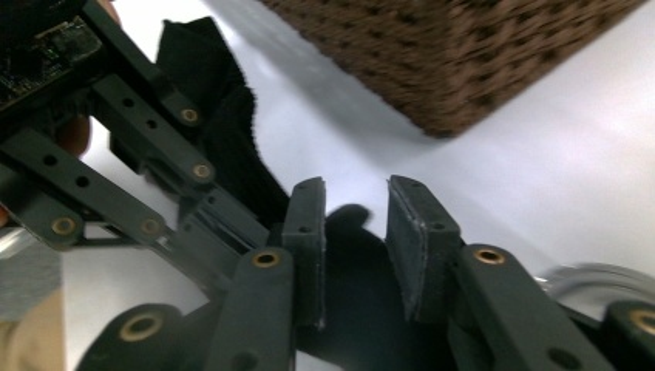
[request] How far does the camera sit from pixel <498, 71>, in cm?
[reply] 14.8
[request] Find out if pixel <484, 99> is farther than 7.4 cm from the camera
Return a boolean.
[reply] True
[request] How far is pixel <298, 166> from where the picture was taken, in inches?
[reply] 7.0
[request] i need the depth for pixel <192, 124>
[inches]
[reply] 5.0
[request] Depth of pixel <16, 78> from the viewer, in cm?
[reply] 9.7
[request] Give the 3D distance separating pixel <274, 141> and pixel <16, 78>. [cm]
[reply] 11.3
